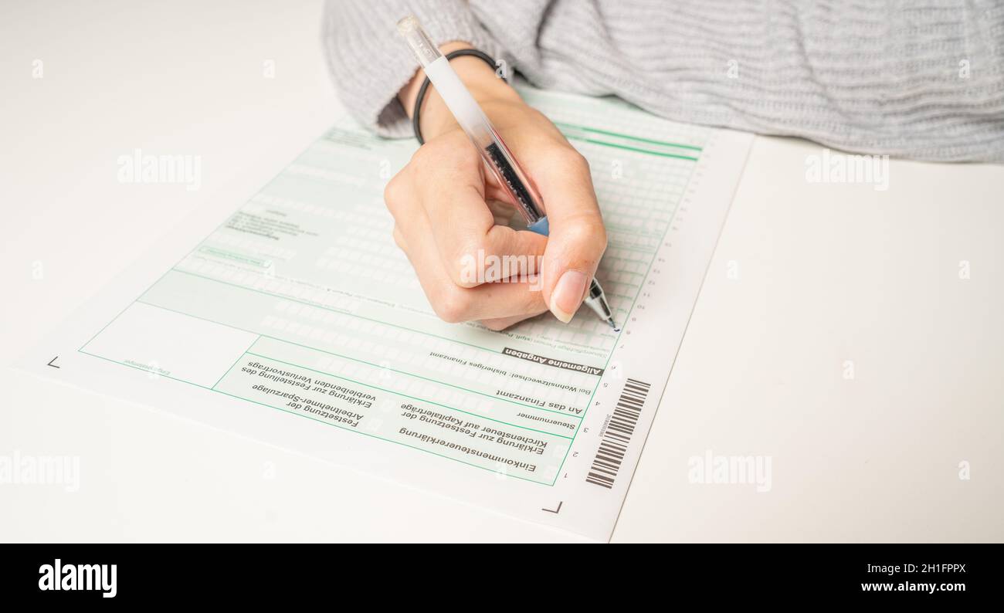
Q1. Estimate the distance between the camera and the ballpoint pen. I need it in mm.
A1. 347

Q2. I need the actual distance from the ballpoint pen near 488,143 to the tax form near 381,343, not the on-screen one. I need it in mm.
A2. 75

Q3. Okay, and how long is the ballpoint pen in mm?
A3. 122

